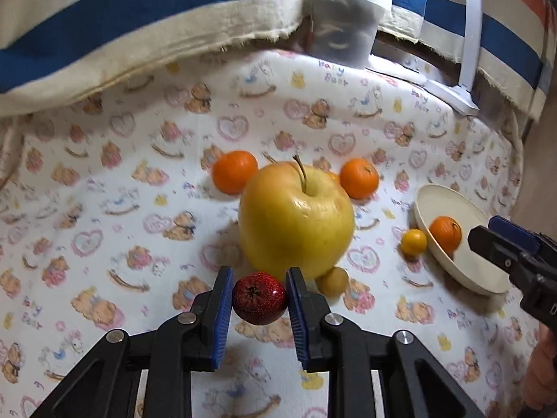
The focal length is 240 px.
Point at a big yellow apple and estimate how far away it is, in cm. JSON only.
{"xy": [296, 219], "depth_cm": 14.1}
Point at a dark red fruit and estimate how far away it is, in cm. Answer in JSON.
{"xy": [259, 296], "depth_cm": 10.5}
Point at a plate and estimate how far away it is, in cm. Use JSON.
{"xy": [441, 200], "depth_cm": 28.4}
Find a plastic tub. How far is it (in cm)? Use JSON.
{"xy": [337, 29], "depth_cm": 19.6}
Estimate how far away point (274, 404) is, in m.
0.11
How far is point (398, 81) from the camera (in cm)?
23.1
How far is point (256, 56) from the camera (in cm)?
20.7
